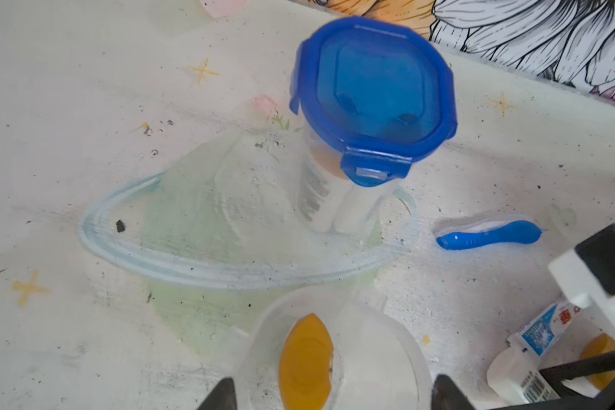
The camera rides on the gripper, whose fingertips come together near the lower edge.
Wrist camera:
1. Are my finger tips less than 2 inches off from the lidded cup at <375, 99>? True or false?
False
